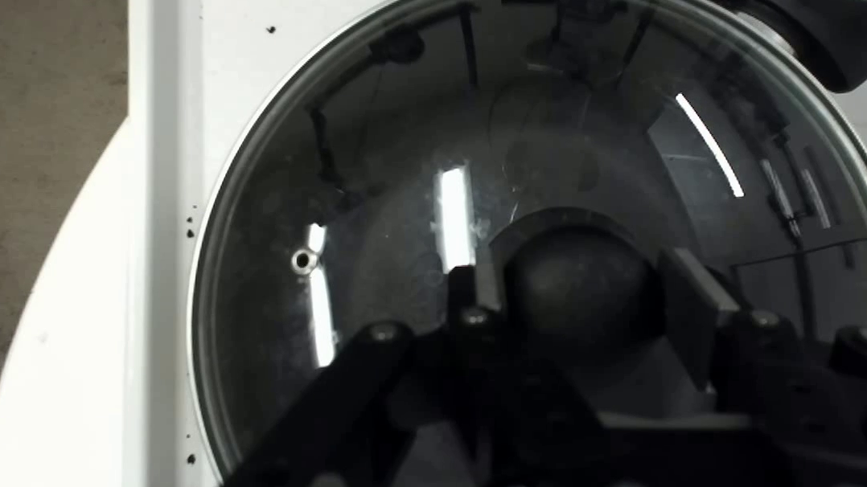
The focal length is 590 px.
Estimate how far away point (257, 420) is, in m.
0.200
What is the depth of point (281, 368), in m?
0.205
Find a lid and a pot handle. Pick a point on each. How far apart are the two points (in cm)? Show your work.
Lid: at (542, 88), depth ≈ 22.3 cm
Pot handle: at (842, 30), depth ≈ 21.8 cm
Difference across the image ≈ 11.2 cm
Depth difference = 22.3 − 21.8 = 0.5 cm
Straight-line distance = √(difference across the image² + depth difference²) = √(11.2² + 0.5²) = 11.2 cm
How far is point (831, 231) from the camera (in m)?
0.202
